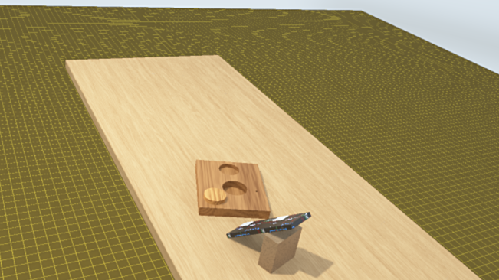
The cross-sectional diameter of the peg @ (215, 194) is 4.6 centimetres.
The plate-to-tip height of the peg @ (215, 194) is 1.0 centimetres.
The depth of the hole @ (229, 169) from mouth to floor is 1.0 centimetres.
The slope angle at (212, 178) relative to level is 0°.
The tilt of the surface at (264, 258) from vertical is 0°.
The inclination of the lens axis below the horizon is 29°.
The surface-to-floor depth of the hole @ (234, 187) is 1.8 centimetres.
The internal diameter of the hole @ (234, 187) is 5.4 centimetres.
